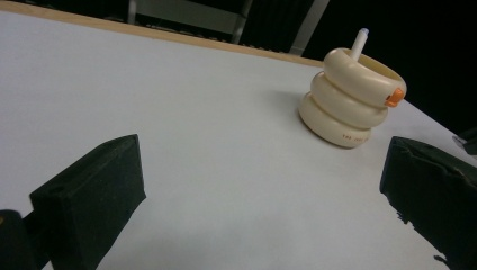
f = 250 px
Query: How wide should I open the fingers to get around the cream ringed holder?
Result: 10 cm.
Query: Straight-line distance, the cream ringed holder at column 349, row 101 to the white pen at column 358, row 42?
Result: 7 cm.
